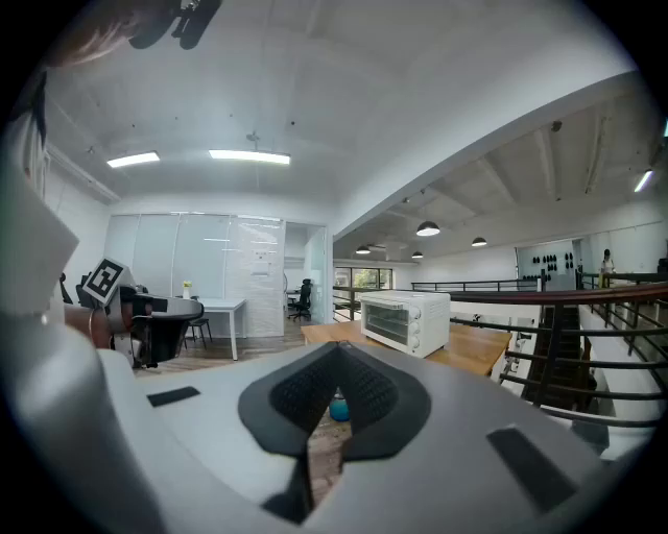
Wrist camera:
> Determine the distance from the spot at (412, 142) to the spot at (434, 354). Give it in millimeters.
The distance is about 2010 millimeters.
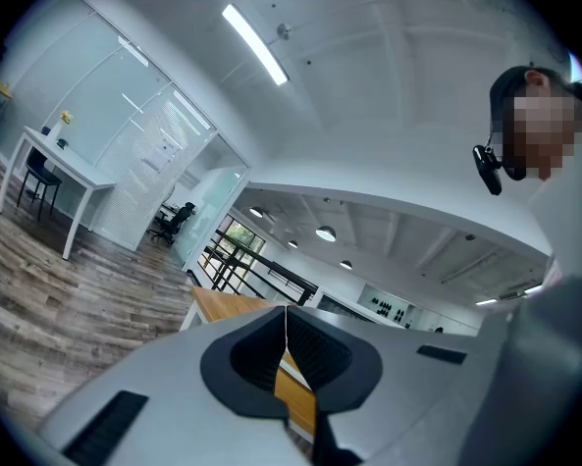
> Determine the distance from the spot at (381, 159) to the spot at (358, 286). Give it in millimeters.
The distance is about 5500 millimeters.
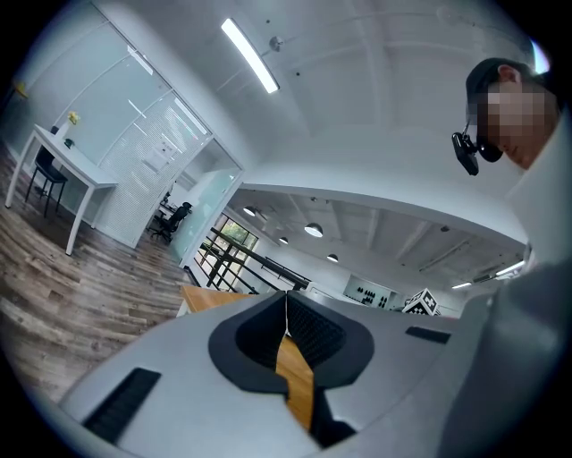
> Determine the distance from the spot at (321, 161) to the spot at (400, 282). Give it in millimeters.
The distance is about 6357 millimeters.
